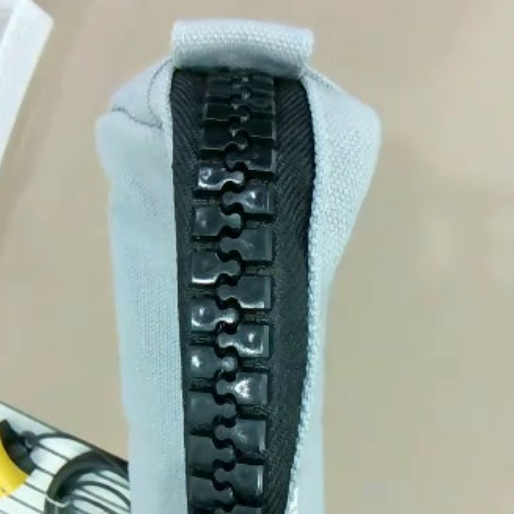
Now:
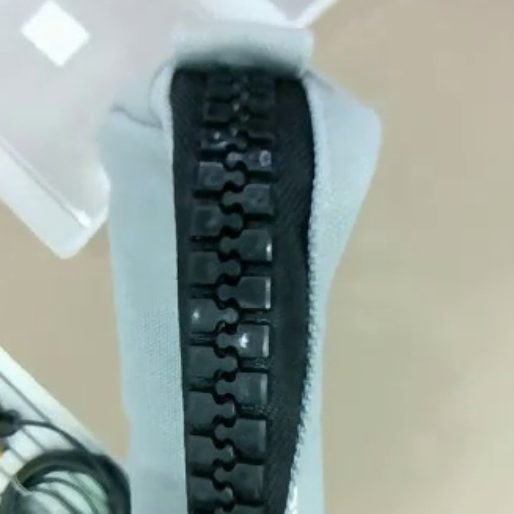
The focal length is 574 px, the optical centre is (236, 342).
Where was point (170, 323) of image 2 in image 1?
moved
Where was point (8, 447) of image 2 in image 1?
[35, 465]
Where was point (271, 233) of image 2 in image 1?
moved
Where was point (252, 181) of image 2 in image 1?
moved
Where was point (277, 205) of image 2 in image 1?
moved
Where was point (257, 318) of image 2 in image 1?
moved
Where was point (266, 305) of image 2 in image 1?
moved
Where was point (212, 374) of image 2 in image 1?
moved
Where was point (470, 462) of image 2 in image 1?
[460, 330]
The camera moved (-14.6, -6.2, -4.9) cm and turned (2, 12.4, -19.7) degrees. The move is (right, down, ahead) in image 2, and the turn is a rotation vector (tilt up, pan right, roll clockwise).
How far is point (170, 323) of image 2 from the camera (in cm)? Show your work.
In image 1: it moved, so can't triangulate
Depth: about 13.0 cm
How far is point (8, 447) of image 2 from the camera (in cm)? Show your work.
In image 1: (35, 465)
Lens distortion: too large to triangulate
Depth: about 61.7 cm
